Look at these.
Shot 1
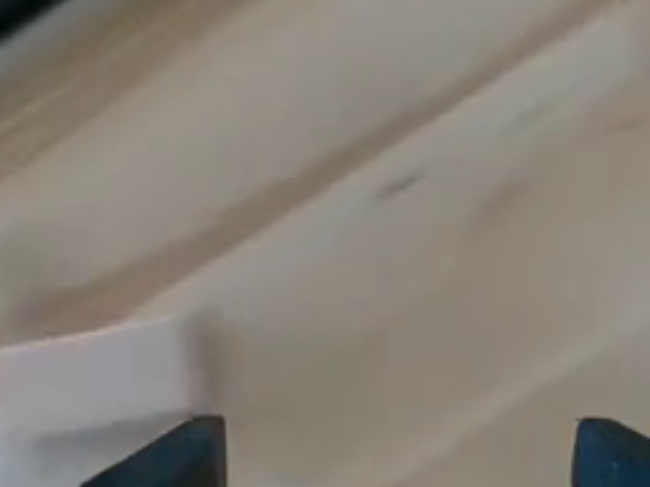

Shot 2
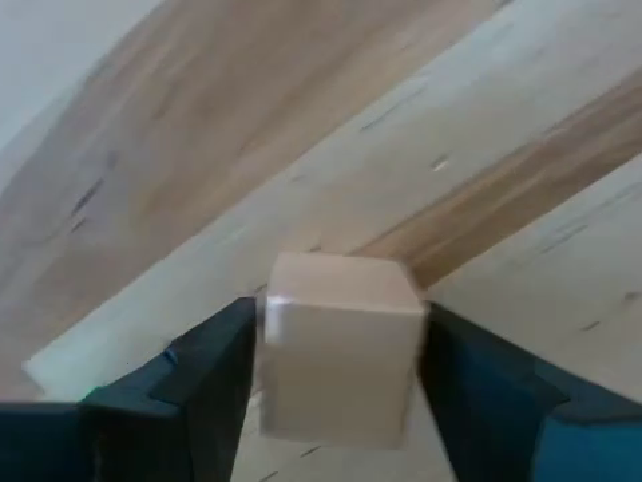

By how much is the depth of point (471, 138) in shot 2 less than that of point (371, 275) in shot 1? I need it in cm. 15.5 cm
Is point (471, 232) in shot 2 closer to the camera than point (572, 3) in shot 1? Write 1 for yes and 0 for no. 1
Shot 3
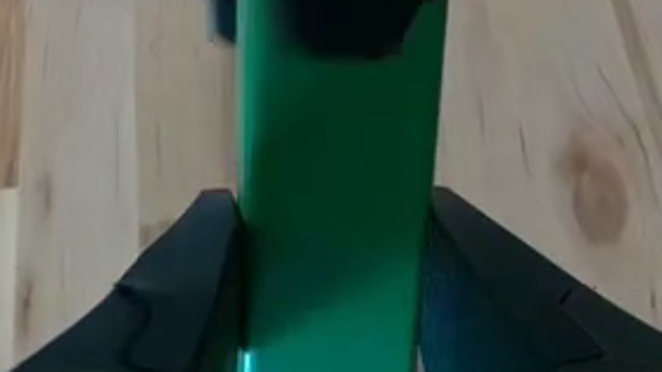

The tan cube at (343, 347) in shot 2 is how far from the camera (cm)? approx. 8.4 cm
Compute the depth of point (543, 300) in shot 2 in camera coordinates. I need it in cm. approx. 11.4 cm
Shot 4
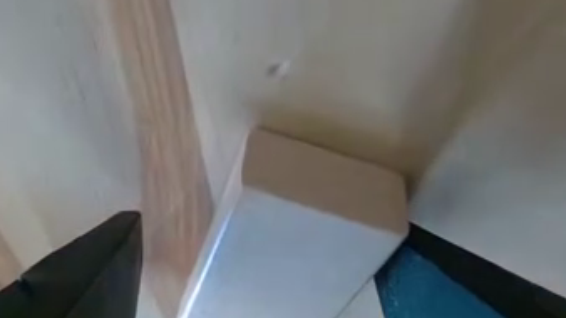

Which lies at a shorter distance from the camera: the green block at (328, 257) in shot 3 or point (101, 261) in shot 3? the green block at (328, 257) in shot 3
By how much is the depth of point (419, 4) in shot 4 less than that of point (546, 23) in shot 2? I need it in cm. 2.4 cm
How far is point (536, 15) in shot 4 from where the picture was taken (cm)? approx. 7.1 cm
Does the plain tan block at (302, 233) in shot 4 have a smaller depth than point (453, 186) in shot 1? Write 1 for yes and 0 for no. 1
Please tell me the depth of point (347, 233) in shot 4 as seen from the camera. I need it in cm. approx. 8.6 cm
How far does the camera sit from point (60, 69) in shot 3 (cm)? approx. 28.1 cm
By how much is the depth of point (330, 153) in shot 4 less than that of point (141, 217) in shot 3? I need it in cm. 17.4 cm
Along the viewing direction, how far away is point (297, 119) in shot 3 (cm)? approx. 8.9 cm
